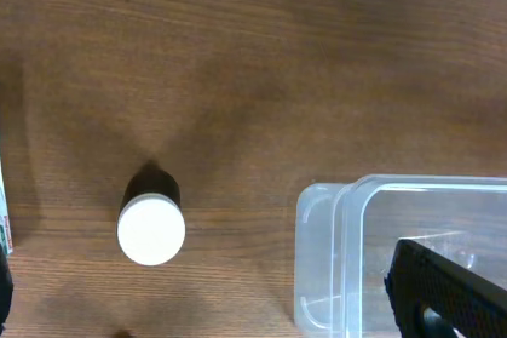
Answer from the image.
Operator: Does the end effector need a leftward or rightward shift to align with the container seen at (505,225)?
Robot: The side of the gripper that the container seen at (505,225) is on is the right.
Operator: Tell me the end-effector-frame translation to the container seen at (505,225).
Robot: Measured from the fingertips in the gripper frame, the container seen at (505,225) lies 10.0 in to the right, 5.8 in down and 7.3 in forward.
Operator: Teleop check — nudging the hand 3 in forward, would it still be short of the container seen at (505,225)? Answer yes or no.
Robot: Yes.
